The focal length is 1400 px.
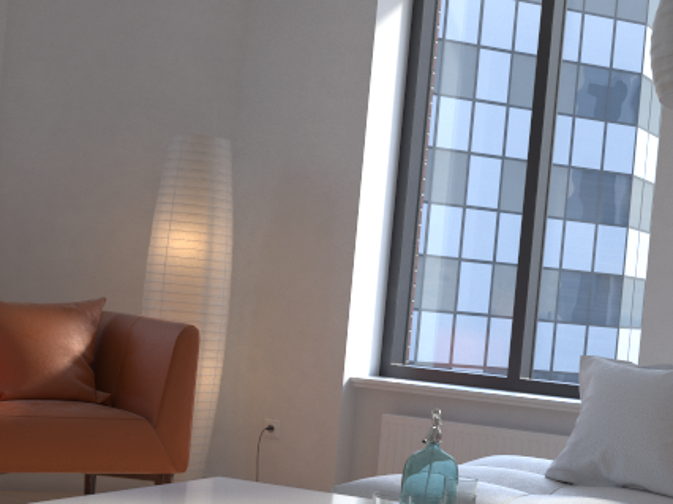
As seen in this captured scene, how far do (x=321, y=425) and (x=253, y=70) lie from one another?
1.61m

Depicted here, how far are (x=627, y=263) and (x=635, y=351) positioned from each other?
39 cm

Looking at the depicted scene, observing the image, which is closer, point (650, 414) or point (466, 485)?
point (466, 485)

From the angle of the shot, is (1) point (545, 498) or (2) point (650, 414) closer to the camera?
(1) point (545, 498)

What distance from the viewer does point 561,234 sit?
6131 millimetres

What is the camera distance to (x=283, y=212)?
6.26 m

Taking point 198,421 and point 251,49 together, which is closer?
point 198,421

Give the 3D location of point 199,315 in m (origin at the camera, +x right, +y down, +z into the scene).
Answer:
(-0.55, 0.26, 5.81)

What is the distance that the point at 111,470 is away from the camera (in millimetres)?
4991

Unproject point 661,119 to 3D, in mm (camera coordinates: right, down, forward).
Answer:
(1283, -530, 5483)

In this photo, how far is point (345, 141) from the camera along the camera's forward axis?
6137 millimetres

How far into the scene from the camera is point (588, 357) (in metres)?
4.64

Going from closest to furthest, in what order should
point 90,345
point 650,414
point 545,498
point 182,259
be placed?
point 545,498 → point 650,414 → point 90,345 → point 182,259

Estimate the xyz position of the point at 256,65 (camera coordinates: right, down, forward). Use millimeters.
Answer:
(-344, -823, 6372)

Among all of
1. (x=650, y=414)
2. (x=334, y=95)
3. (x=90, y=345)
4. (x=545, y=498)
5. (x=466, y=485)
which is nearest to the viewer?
(x=466, y=485)

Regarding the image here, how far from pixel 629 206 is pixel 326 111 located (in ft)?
4.53

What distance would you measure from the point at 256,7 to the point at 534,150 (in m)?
1.40

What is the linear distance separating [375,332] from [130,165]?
1285mm

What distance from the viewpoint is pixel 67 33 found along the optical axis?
6.20 metres

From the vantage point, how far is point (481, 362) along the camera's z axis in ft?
20.5

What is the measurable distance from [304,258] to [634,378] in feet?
7.09

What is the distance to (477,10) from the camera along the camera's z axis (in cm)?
640

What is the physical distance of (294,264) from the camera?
6.21 metres
